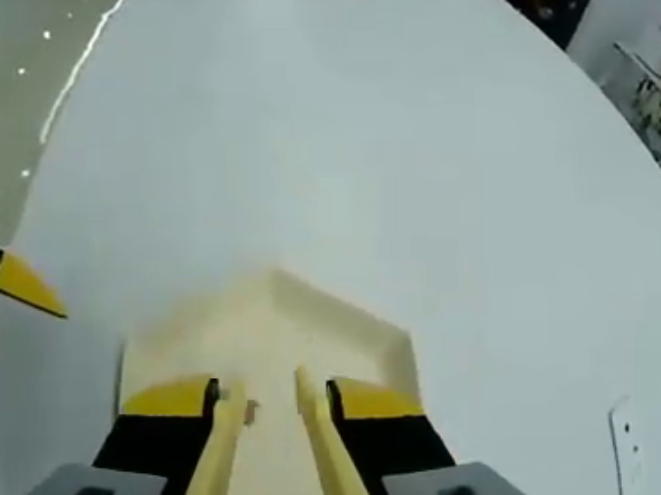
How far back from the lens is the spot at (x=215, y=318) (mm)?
Estimated at 262 millimeters.
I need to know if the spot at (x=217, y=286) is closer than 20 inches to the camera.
yes
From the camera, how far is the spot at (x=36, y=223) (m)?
0.275 meters from the camera.
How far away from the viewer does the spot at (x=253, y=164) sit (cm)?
Depth: 36.9 centimeters.
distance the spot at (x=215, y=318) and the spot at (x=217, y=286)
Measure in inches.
It comes to 1.5 inches.
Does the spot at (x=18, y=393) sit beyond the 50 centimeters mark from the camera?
no
